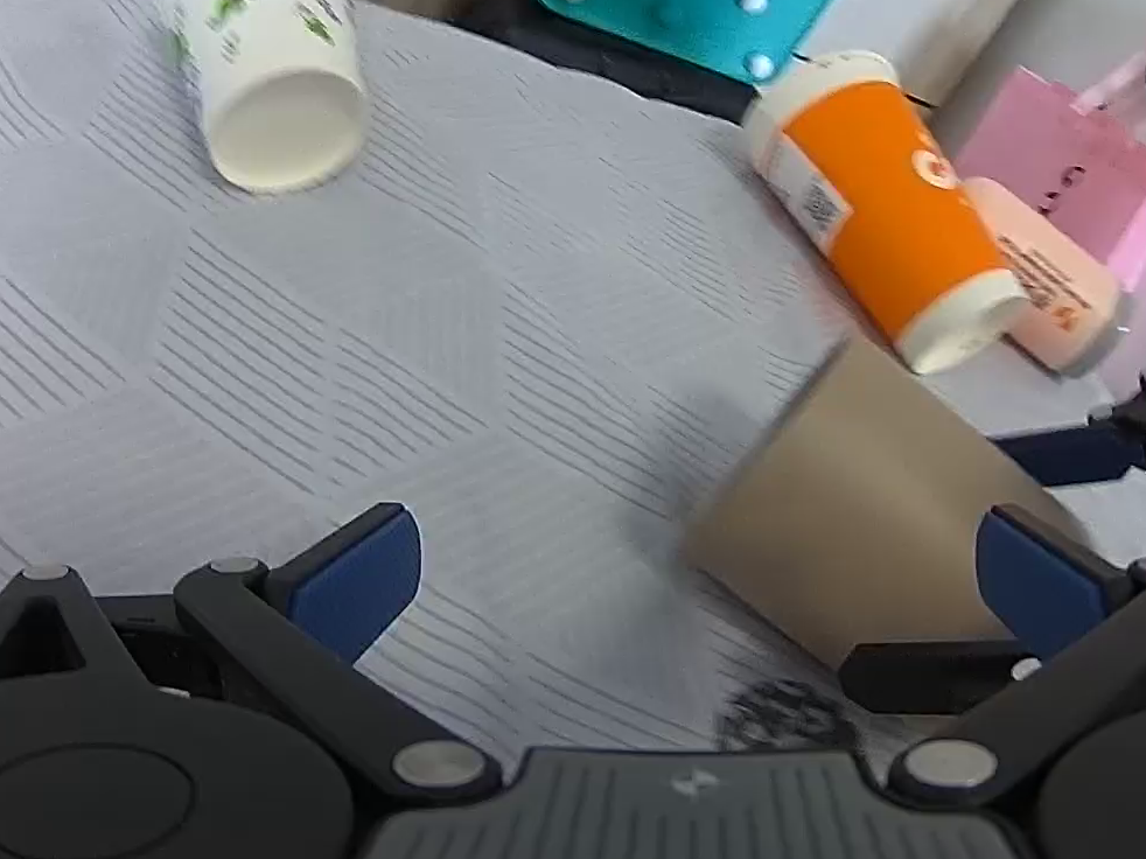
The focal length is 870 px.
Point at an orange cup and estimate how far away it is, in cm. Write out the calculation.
Pixel: (894, 218)
Edges: (819, 250), (950, 165)
Size in the image = √((950 - 819)² + (250 - 165)²) = 156 px
Real size ≈ 7.0 cm
Distance from the camera = focal length × real size / size in the image = 870 × 7.0 / 156 = 39.0 cm
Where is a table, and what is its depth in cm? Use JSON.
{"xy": [95, 312], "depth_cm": 19.3}
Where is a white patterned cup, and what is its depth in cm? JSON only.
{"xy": [270, 67], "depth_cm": 22.4}
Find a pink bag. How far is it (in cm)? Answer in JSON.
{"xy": [1087, 160], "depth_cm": 98.4}
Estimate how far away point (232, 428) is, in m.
0.195
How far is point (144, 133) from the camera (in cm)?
24.5
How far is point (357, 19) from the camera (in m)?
0.350
